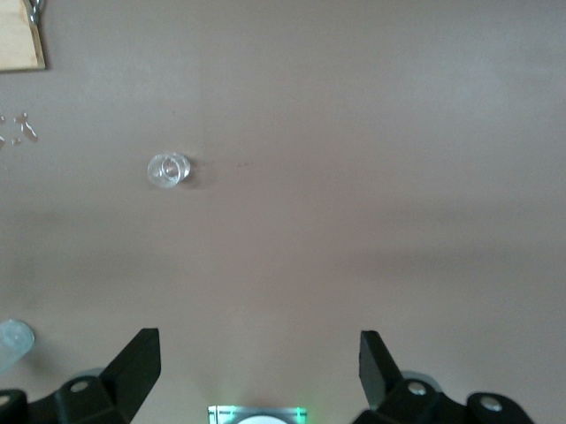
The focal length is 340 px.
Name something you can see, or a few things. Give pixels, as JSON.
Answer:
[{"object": "clear glass", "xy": [167, 169]}]

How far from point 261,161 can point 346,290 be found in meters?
0.273

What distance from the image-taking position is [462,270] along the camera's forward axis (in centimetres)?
60.1

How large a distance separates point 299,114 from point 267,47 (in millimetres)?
110

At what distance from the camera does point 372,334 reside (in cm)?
14.8

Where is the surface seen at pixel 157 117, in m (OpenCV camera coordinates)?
(-0.203, -0.154, 0.543)

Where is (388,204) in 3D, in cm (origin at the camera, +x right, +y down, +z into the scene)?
(17.3, -1.5, 57.3)

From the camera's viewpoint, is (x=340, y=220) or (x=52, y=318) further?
(x=52, y=318)

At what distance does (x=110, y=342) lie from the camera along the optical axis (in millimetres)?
649

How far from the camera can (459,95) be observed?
52.8cm

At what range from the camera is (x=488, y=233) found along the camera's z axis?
0.583 m

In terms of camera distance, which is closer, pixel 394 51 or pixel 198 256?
pixel 394 51

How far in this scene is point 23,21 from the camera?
49.5 cm

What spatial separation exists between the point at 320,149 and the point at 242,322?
0.344 metres

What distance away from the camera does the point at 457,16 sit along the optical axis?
19.68 inches

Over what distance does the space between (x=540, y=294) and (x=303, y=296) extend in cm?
42.7

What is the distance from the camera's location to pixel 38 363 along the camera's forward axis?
0.663 meters

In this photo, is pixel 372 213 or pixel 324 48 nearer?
pixel 324 48
